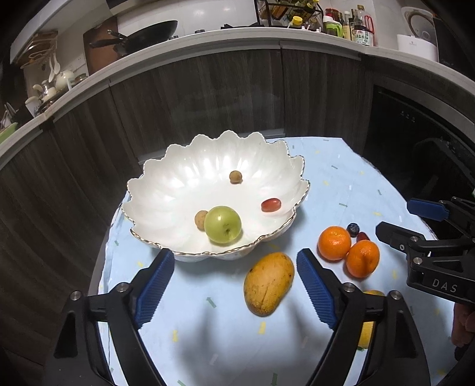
Operator: The green apple width? In millimeters, please. Answer in a sentence.
Robot: The true width of the green apple is 47 mm.
Operator: Which of these is closer to the viewer: the blueberry at (353, 229) or the white scalloped bowl? Answer in a sentence.
Robot: Looking at the blueberry at (353, 229) and the white scalloped bowl, the camera sits closer to the blueberry.
